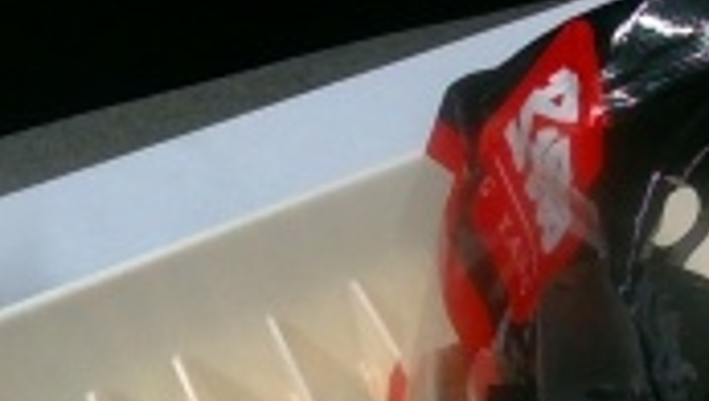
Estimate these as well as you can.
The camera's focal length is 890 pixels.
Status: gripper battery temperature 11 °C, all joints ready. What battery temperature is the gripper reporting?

11 °C

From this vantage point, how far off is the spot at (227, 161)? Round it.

43 cm

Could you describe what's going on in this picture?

A shiny black and red packet with white lettering sits at the right, against a cream plastic surface with a raised rim. Behind the rim are a pale bluish-white band, a grey strip and a very dark area. The view is close up and a little blurry.

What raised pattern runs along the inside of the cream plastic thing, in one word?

Ridges

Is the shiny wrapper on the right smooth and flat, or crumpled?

The wrapper is crumpled.

